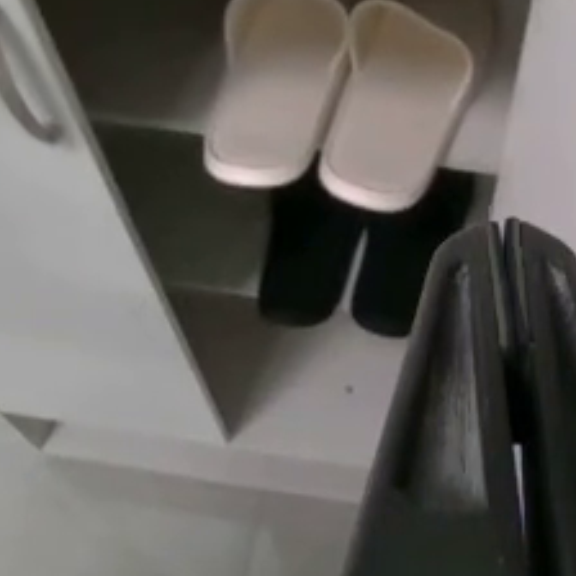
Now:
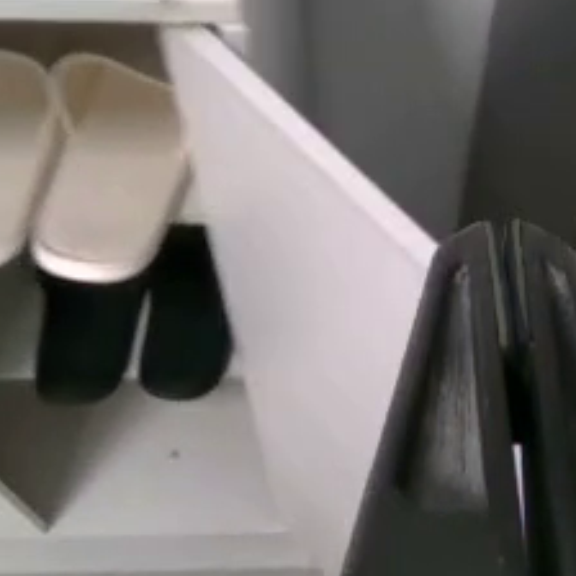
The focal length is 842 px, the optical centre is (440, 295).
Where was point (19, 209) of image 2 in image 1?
[308, 135]
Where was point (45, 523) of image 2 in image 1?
[228, 434]
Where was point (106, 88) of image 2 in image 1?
[387, 33]
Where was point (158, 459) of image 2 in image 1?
[334, 391]
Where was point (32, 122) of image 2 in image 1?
[322, 57]
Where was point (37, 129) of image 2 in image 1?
[327, 64]
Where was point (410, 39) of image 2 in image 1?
out of view
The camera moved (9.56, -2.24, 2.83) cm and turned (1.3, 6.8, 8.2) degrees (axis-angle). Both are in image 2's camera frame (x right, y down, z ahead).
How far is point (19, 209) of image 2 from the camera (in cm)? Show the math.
Same point in image 1: (308, 135)
Lens distortion: small
Without the rotation = (308, 135) rotated by (-1.3, -6.8, -8.2) degrees = (183, 179)
Disparity in x = 183 − 19 = 164 px
Pixels from centre = 183 − 440 = -257 px
Depth = (focal length × move right − pixels from centre × move ahead) ÷ disparity = (842 × 9.56 − (-257) × 2.83) ÷ 164 = (8049.52 − (-727.31)) ÷ 164 = 8776.83 ÷ 164 = 53.5 cm
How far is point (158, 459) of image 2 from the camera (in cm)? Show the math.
Same point in image 1: (334, 391)
Lens distortion: small
Without the rotation = (334, 391) rotated by (-1.3, -6.8, -8.2) degrees = (247, 434)
Disparity in x = 247 − 158 = 89 px
Pixels from centre = 247 − 440 = -193 px
Depth = (focal length × move right − pixels from centre × move ahead) ÷ disparity = (842 × 9.56 − (-193) × 2.83) ÷ 89 = (8049.52 − (-546.19)) ÷ 89 = 8595.71 ÷ 89 = 96.6 cm
